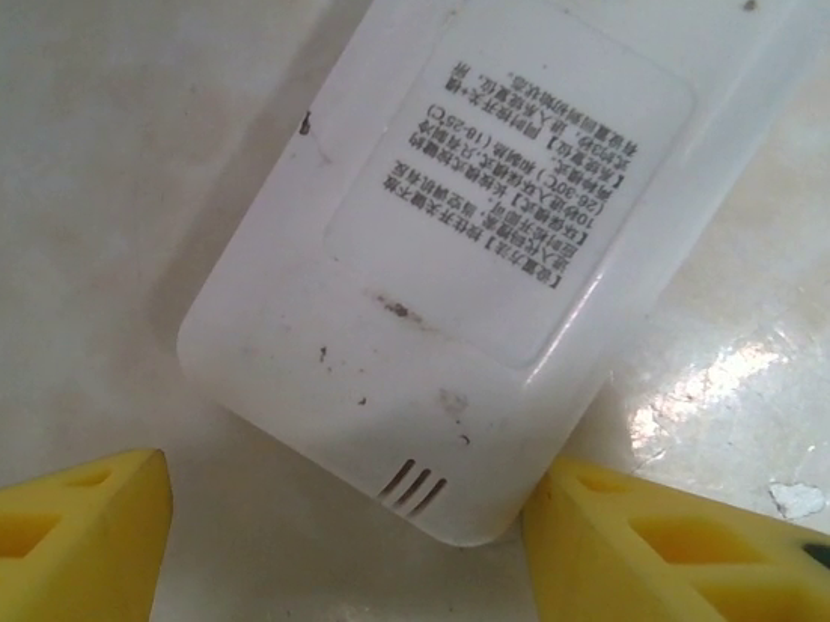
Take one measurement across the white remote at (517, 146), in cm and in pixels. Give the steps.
Actual size ≈ 5.1 cm
Endpoints: (348, 41), (687, 253)
Size in the image = √((687 - 348)² + (253 - 41)²) = 400 px
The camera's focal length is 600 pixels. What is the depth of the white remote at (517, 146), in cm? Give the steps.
Depth = focal length × actual size / size in the image = 600 × 5.1 / 400 = 7.7 cm
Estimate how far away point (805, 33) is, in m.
0.070
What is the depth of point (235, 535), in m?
0.097
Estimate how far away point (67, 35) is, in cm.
9.5
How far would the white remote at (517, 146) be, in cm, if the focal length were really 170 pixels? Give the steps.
Depth = focal length × actual size / size in the image = 170 × 5.1 / 400 = 2.2 cm
